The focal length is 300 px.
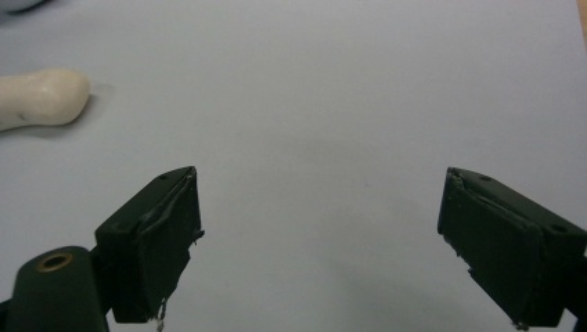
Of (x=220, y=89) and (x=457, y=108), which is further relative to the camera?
(x=220, y=89)

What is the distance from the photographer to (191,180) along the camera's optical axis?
3.52 inches

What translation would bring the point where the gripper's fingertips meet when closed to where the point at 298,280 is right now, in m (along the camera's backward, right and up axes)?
(-0.030, -0.006, -0.048)

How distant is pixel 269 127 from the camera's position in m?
0.20

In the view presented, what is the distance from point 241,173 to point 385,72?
133mm

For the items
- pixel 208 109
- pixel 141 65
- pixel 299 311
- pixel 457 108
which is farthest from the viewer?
pixel 141 65

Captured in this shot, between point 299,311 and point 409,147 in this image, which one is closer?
point 299,311

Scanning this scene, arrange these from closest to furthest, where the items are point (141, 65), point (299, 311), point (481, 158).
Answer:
point (299, 311) → point (481, 158) → point (141, 65)

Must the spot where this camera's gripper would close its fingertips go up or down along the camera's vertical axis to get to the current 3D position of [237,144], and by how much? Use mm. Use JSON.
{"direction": "up", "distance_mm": 20}

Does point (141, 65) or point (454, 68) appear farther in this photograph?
point (141, 65)

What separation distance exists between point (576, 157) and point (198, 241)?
0.708ft

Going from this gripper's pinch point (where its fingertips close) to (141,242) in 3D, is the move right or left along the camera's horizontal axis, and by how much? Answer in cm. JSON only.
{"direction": "left", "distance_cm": 4.1}

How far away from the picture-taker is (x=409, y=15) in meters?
0.27

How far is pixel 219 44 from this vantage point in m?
0.28

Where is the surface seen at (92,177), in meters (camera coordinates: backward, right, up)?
(-0.193, -0.130, -0.008)

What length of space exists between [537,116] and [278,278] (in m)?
0.19

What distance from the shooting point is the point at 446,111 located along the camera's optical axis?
19.7 cm

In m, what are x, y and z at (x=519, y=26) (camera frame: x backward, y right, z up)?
(-0.246, 0.187, 0.114)

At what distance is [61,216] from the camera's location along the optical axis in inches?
6.98

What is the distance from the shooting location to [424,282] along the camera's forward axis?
138 millimetres

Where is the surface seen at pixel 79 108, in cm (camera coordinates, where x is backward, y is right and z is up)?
(-22.1, -15.8, 4.2)

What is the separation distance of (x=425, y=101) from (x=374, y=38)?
0.09 metres

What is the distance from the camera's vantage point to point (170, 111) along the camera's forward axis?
0.23 m

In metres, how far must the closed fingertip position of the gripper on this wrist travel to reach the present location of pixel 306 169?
0.07

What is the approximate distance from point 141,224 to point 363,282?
4.24 inches

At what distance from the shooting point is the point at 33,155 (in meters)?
0.21

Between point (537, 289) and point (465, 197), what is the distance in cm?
2.7
